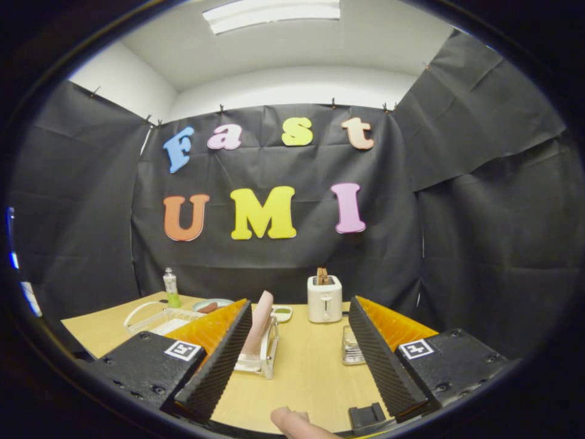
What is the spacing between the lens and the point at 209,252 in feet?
3.271

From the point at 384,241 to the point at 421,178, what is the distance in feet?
1.545

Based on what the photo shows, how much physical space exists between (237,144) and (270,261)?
81.2 cm

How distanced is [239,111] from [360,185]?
0.998m

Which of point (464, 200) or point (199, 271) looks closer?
point (464, 200)

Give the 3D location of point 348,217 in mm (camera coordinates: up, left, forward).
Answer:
(14, -292, 1007)

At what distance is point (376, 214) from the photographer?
1.010m

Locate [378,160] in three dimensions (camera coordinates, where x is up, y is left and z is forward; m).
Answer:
(0.407, -0.503, 1.032)

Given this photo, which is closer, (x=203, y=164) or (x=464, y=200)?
(x=464, y=200)

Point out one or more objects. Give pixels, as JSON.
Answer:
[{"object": "wooden table", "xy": [308, 378]}]

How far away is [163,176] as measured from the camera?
1.078 m

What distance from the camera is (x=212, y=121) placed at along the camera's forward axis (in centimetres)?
113.3

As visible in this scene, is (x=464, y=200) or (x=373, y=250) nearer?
(x=464, y=200)

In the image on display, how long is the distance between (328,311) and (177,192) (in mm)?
1100

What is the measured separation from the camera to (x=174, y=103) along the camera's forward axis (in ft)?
4.617

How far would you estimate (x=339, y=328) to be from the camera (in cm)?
53.3

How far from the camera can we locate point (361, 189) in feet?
3.358

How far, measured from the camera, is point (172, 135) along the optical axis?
1119 mm
